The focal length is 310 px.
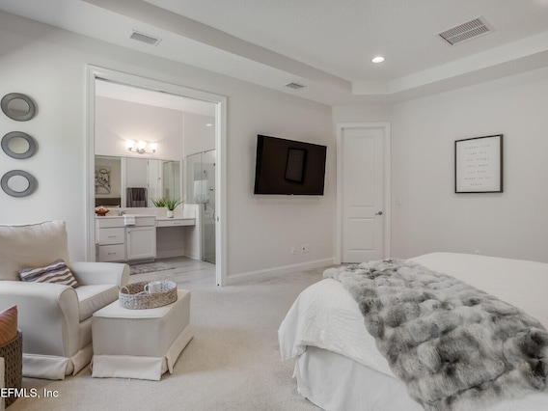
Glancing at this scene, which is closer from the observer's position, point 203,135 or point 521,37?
point 521,37

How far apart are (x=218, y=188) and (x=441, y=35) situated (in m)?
2.91

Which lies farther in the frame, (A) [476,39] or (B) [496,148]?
(B) [496,148]

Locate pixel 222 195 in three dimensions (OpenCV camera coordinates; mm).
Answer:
(-638, -126, 3840)

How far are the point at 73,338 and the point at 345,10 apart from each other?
3.30 metres

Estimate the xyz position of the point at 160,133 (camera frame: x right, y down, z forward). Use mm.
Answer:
(-2154, -1365, 5875)

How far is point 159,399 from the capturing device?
1.66m

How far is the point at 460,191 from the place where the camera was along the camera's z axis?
428 cm

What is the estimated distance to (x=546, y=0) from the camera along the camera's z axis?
274 cm

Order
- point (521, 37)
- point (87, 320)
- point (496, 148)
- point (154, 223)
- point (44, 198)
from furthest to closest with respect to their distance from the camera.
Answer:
point (154, 223), point (496, 148), point (521, 37), point (44, 198), point (87, 320)

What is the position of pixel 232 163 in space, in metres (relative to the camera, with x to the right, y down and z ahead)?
(-0.53, -0.53, 3.94)

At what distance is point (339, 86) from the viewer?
172 inches

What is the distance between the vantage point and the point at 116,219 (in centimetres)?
493

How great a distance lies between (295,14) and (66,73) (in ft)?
7.02

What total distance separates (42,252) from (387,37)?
3722 mm

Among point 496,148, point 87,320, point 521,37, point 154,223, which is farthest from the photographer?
point 154,223

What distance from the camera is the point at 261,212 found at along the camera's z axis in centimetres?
424

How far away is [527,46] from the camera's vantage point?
338 cm

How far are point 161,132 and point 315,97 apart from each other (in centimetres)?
301

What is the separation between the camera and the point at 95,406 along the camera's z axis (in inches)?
62.7

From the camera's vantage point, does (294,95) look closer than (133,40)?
No

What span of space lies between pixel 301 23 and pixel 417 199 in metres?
3.02

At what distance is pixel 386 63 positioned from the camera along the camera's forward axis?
12.9 feet
